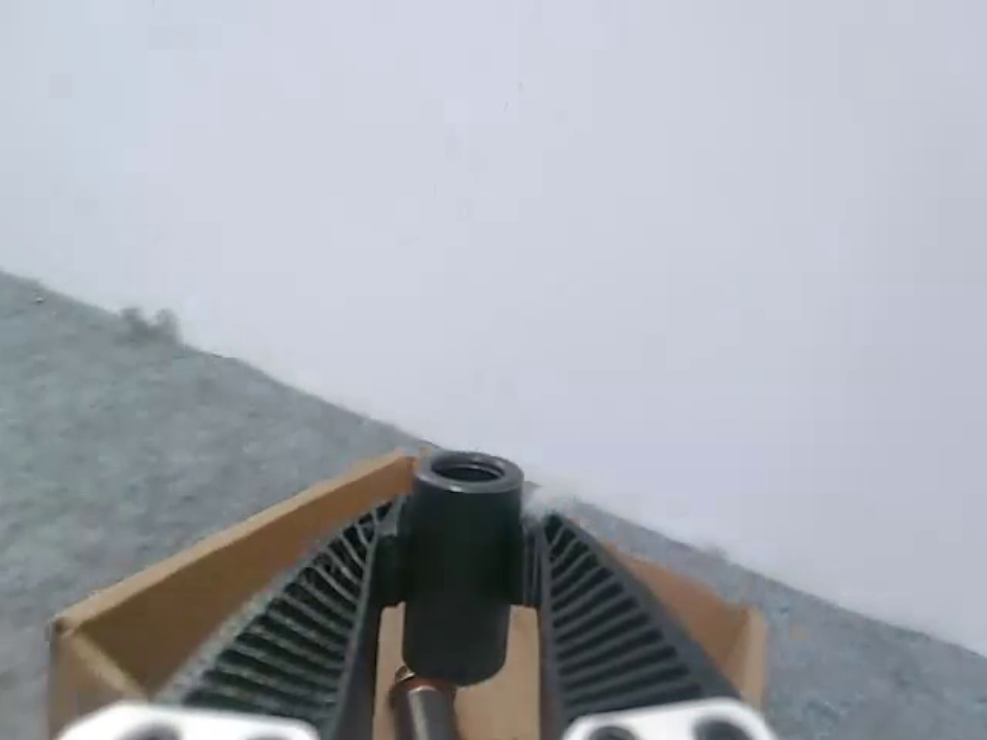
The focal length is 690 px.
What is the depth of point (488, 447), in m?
0.40
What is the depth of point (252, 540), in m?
0.21
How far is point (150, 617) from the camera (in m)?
0.18
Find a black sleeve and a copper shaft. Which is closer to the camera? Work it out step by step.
Black sleeve: at (460, 594), depth ≈ 11.0 cm
Copper shaft: at (414, 702), depth ≈ 19.5 cm
Comparison: 11.0 < 19.5
Answer: black sleeve
